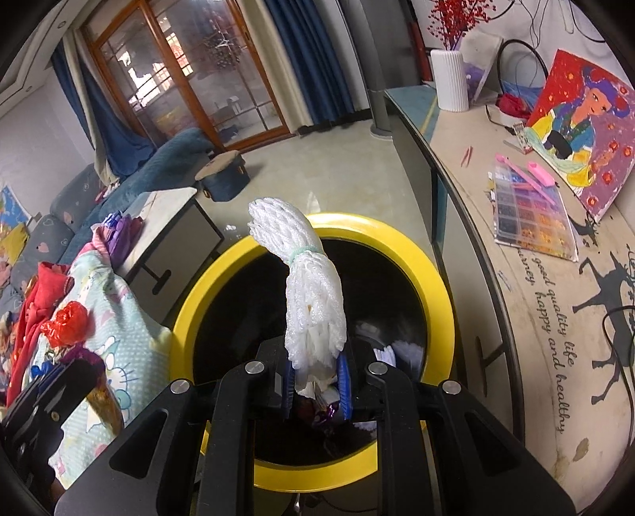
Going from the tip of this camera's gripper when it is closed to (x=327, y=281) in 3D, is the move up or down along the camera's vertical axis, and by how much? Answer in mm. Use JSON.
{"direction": "up", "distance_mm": 28}

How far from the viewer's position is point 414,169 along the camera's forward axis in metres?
0.667

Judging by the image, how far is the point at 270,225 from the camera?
13.1 cm

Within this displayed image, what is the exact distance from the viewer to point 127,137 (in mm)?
1678

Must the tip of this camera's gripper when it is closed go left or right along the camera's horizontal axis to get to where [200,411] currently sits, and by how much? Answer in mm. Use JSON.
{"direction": "left", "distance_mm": 38}

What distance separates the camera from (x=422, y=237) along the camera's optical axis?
2.717ft

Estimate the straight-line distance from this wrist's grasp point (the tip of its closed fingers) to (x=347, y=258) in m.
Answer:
0.147

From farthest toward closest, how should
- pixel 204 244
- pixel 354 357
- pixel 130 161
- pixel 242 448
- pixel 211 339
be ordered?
pixel 130 161 > pixel 204 244 > pixel 211 339 > pixel 354 357 > pixel 242 448

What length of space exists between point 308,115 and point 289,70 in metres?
0.388

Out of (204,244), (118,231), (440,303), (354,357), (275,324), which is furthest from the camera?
(204,244)

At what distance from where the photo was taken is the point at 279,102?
152.6 cm

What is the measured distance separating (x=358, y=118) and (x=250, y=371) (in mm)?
1996

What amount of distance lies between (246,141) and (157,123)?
3.616 feet

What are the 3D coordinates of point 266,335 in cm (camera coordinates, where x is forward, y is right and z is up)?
(32.8, -6.9, -10.5)

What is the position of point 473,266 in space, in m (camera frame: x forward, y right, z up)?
(0.324, 0.248, -0.009)

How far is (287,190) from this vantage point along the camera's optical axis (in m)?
1.319

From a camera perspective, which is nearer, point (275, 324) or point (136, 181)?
point (275, 324)

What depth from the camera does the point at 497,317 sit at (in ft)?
0.771

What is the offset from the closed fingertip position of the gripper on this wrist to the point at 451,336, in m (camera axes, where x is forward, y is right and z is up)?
(0.011, 0.091, -0.014)

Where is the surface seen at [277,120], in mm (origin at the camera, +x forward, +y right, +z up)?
(1922, -342, 1270)

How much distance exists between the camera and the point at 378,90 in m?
1.167

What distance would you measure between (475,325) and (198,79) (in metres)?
2.554

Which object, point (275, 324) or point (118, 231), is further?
point (118, 231)

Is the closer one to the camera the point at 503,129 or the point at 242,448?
the point at 242,448

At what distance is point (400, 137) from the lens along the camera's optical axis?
753 mm

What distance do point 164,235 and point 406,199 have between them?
3.121 ft

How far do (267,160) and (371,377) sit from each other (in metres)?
1.838
